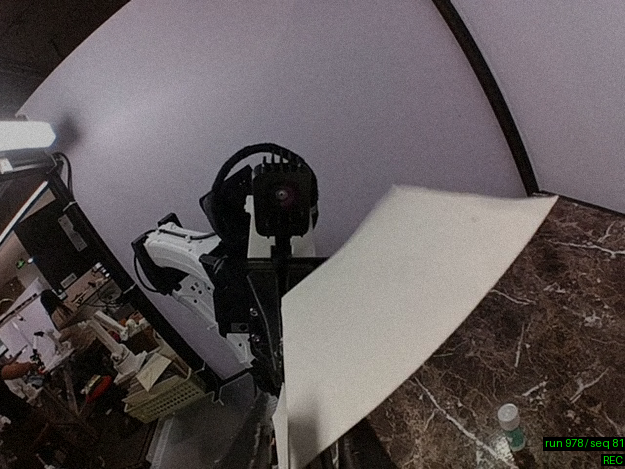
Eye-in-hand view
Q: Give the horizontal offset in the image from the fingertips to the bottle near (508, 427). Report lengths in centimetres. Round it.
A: 22 cm right
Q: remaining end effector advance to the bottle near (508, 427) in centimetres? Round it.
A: about 10 cm
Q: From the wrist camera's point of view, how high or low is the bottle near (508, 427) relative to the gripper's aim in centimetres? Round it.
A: 22 cm down
